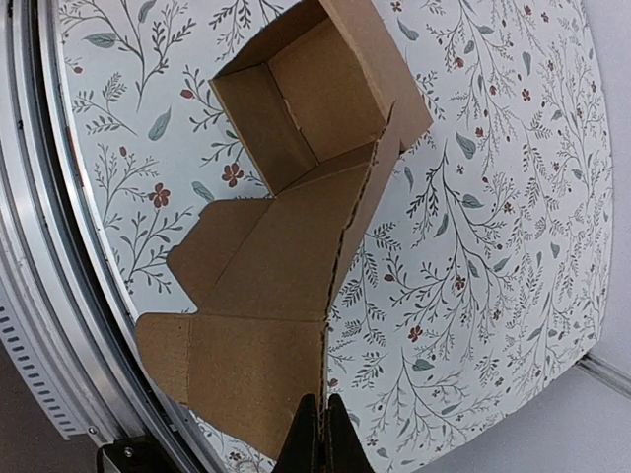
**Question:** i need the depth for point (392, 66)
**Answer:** The camera is 178 millimeters from point (392, 66).

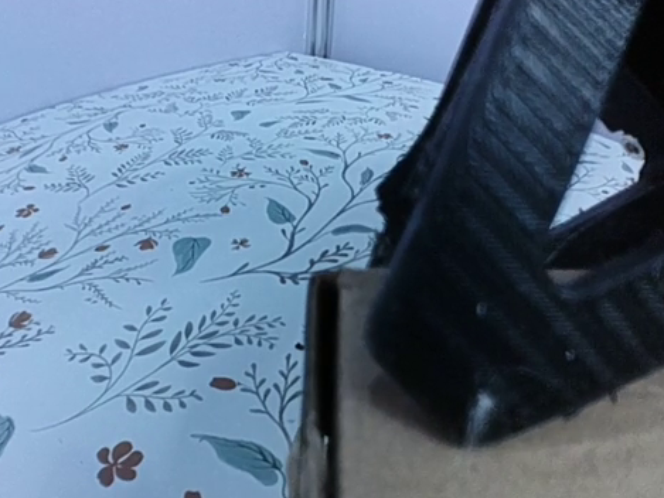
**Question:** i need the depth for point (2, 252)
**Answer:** The camera is 224 millimeters from point (2, 252).

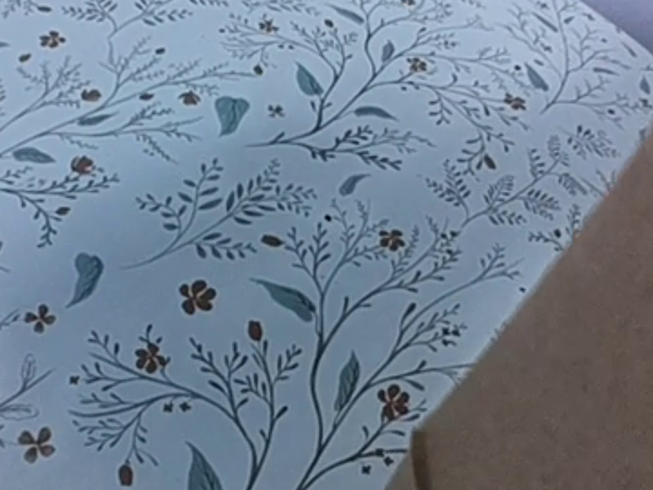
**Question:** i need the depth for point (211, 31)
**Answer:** The camera is 380 millimeters from point (211, 31).

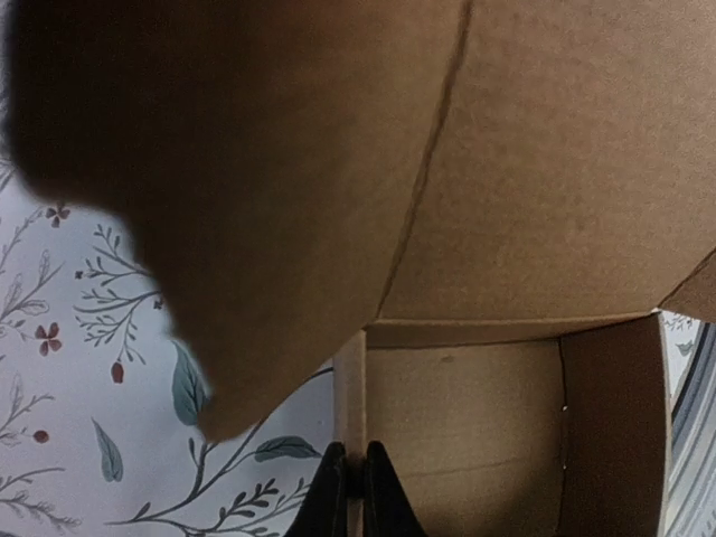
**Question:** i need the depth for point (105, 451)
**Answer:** The camera is 116 millimeters from point (105, 451).

